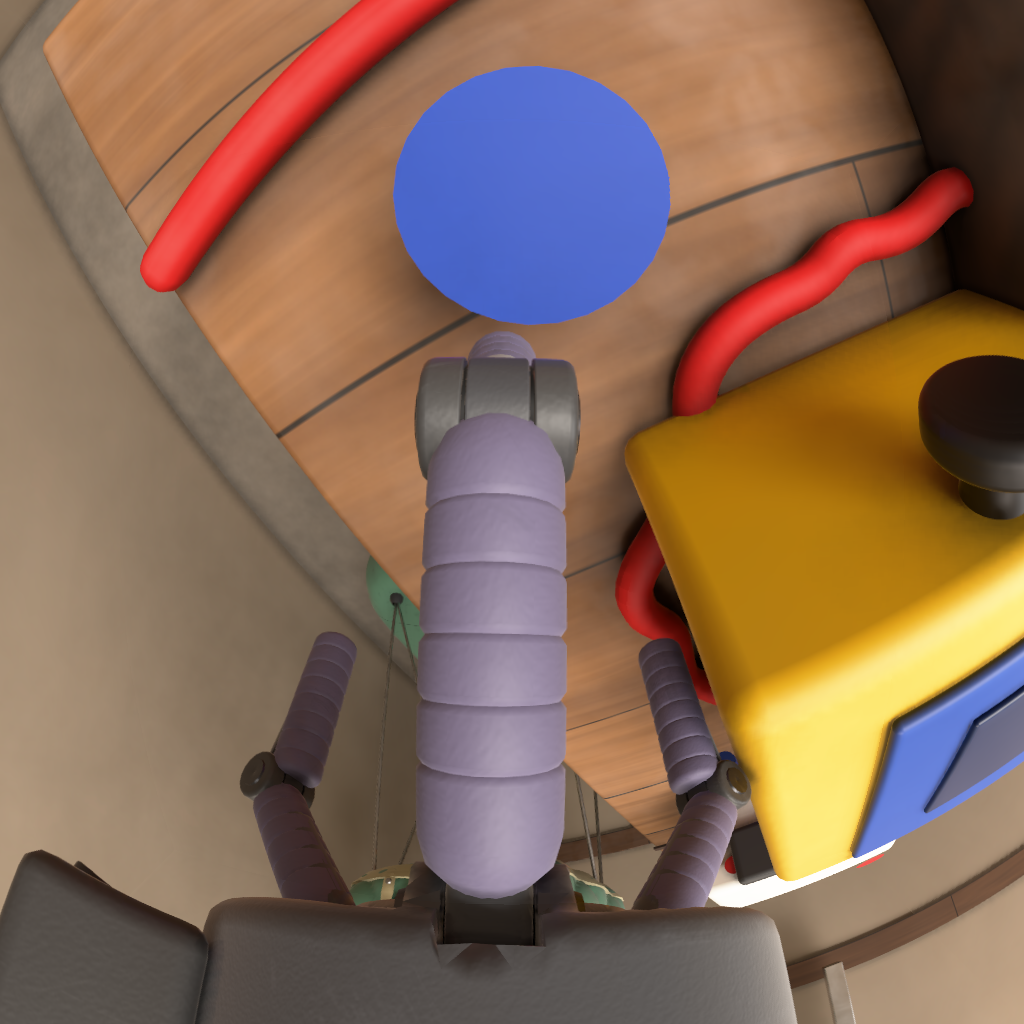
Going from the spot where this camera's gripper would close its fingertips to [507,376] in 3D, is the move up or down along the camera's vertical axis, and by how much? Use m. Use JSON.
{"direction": "up", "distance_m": 0.031}

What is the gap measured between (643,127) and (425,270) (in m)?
0.066

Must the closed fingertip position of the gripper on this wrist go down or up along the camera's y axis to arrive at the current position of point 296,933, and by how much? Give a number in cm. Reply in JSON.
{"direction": "down", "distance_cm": 2.0}

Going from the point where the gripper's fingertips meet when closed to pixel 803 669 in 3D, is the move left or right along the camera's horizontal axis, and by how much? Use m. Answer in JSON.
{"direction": "right", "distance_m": 0.063}

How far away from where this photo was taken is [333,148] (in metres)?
0.139

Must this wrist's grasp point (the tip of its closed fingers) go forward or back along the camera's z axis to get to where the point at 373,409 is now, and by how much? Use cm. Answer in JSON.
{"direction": "forward", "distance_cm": 6.5}

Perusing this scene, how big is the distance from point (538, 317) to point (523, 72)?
0.064 m

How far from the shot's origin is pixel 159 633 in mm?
727

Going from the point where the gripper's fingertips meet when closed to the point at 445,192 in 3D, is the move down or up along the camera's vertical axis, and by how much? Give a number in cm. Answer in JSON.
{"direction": "up", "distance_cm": 9.4}

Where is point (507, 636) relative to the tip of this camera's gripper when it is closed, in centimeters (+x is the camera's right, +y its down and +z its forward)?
(0.3, -0.7, -9.2)

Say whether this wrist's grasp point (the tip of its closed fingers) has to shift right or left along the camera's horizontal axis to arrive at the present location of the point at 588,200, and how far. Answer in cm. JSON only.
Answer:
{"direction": "right", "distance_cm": 2.2}

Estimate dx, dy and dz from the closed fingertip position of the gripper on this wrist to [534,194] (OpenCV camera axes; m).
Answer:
(0.009, -0.093, -0.029)

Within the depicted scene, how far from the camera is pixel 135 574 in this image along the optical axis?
72.4 cm

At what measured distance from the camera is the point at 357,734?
1102 mm

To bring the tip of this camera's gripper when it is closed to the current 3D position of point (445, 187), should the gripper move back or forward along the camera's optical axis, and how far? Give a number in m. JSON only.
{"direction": "back", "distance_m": 0.030}

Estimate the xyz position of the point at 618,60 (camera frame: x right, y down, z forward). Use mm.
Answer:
(37, -158, 121)

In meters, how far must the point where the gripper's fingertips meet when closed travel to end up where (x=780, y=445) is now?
0.098

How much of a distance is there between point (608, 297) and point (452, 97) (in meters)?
0.064

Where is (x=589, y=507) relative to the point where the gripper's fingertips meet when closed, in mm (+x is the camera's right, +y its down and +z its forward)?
(38, -19, 91)

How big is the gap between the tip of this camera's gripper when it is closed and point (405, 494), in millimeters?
100
